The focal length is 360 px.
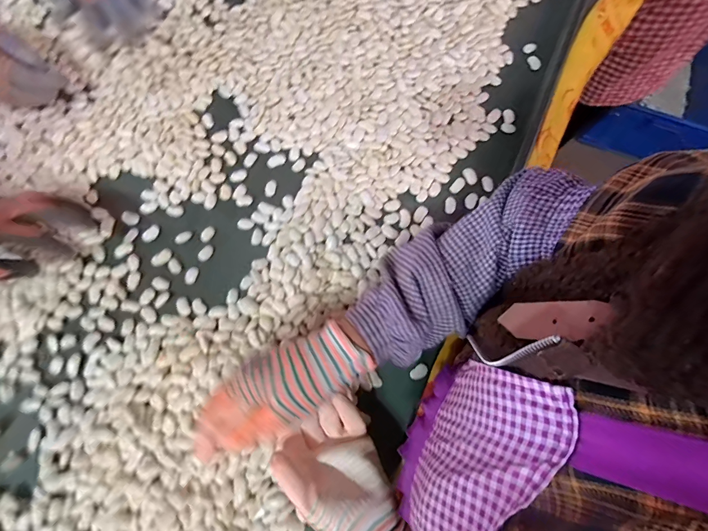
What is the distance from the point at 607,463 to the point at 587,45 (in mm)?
579

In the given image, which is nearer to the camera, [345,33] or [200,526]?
[200,526]

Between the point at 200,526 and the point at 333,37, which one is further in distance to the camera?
the point at 333,37

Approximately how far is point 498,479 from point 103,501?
427 mm

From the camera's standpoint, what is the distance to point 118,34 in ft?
1.668

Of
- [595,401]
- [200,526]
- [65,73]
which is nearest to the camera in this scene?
[595,401]

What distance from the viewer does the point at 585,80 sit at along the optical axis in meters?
0.511

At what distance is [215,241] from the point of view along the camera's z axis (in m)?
0.466

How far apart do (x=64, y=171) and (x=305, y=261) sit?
0.343 m

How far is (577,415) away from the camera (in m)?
0.179

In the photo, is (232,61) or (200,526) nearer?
(200,526)

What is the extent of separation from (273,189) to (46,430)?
0.386 meters

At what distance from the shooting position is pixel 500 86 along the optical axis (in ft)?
1.668

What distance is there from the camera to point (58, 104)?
495mm

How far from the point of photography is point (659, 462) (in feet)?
0.473

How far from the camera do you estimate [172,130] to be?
0.489 metres

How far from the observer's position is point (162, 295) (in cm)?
44.4

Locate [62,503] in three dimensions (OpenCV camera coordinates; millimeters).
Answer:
(-321, 263, 393)

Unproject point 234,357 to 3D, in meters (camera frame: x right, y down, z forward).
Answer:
(-0.137, 0.106, 0.411)

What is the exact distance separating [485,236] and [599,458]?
7.04 inches

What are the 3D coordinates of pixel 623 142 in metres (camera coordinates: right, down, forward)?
(0.973, -0.443, 1.286)

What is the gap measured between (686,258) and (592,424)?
0.089 meters

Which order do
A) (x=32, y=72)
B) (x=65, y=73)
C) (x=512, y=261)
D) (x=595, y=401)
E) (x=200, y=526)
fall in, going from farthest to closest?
(x=65, y=73)
(x=32, y=72)
(x=200, y=526)
(x=512, y=261)
(x=595, y=401)
